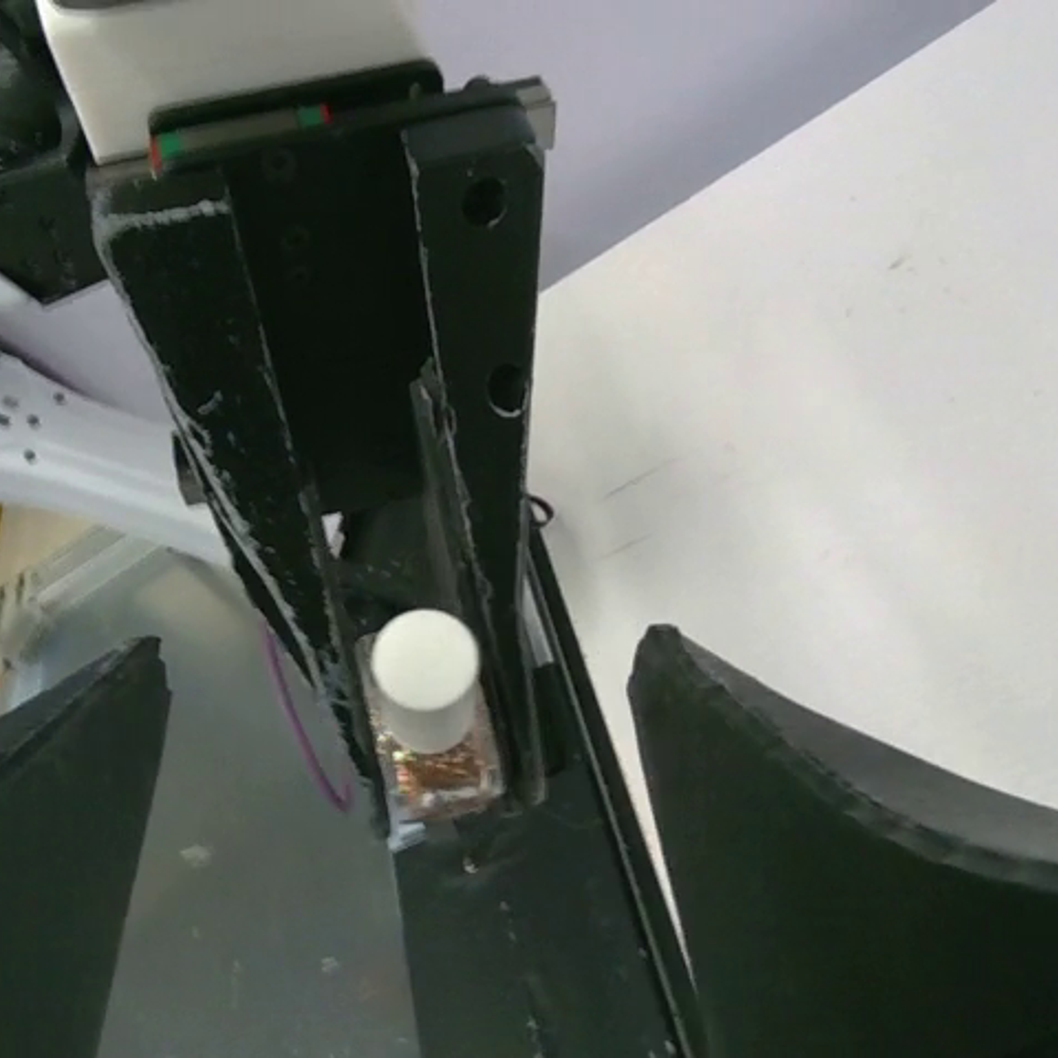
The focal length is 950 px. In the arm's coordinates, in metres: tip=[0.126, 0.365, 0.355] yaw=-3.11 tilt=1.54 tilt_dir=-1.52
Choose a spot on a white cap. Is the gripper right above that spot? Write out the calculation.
White cap: at (424, 660)
Going straight down, the gripper lands at: (491, 717)
Offset right in the picture: about 0.008 m (measured parallel to the ground, though from here the point appears left of the landing spot)
Offset up in the picture: about -0.006 m (measured parallel to the ground, though from here the point appears above the landing spot)
Picture right, in the arm's axes = (cos(yaw), sin(yaw)) = (cos(-3.11), sin(-3.11)) = (-1.000, -0.032)
Picture up, in the arm's axes = (-sin(yaw), cos(yaw)) = (0.032, -1.000)
Move = offset right * picture right + offset up * picture up = 0.008 * (-1.000, -0.032) + (-0.006) * (0.032, -1.000) = (-0.008, 0.006) m
Target = tip + move = (0.126, 0.365) + (-0.008, 0.006) = (0.118, 0.371) m
Length of the move = sqrt((-0.008)^2 + 0.006^2) = 0.010 m
Lined up (within 0.02 m)? 0.010 < 0.02, so yes
